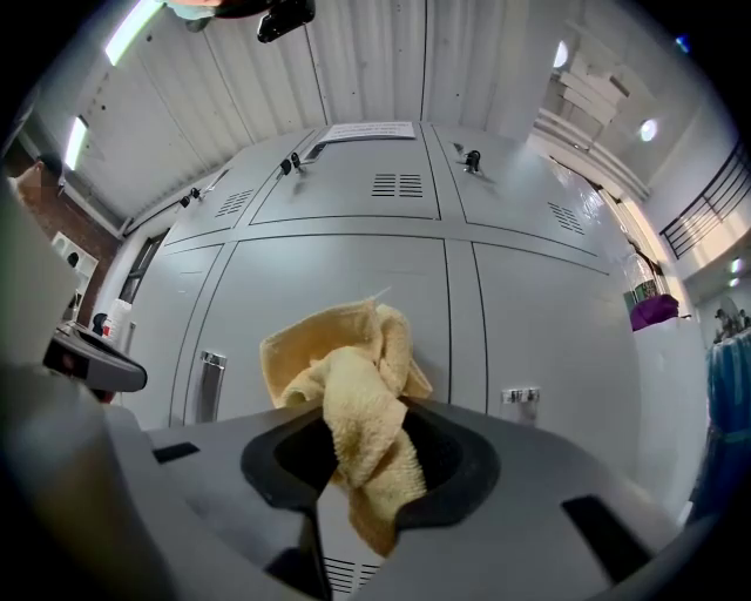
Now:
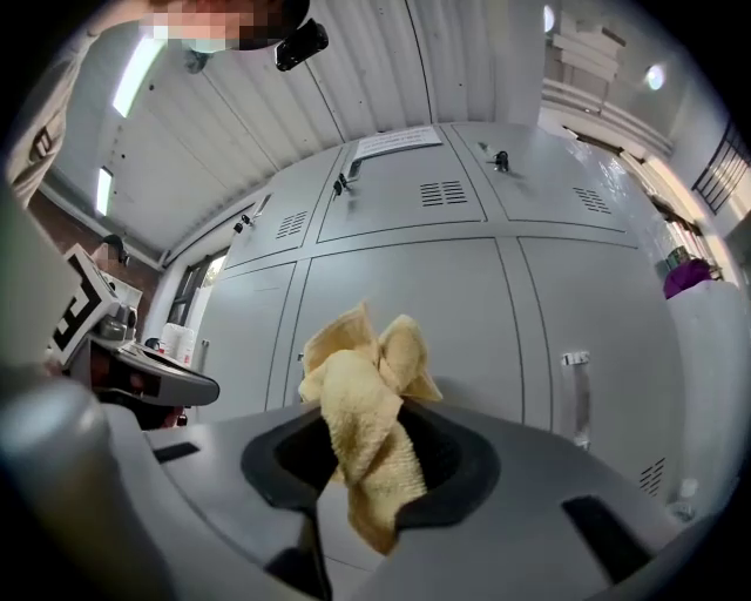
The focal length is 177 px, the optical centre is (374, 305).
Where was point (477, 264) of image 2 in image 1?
[416, 266]
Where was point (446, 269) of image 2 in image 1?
[379, 268]
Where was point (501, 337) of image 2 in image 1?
[432, 358]
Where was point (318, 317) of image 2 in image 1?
[229, 309]
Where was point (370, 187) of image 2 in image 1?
[324, 170]
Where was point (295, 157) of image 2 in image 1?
[273, 135]
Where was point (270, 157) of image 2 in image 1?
[249, 132]
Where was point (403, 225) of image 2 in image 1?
[343, 214]
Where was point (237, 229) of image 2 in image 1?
[183, 203]
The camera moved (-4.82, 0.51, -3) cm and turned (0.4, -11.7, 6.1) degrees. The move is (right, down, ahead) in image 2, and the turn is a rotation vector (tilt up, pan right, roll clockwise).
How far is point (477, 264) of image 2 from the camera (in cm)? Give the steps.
Same point in image 1: (416, 266)
Lens distortion: too large to triangulate
Depth: about 18.3 cm
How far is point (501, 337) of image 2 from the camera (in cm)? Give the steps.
Same point in image 1: (432, 358)
Lens distortion: too large to triangulate
Depth: about 14.8 cm
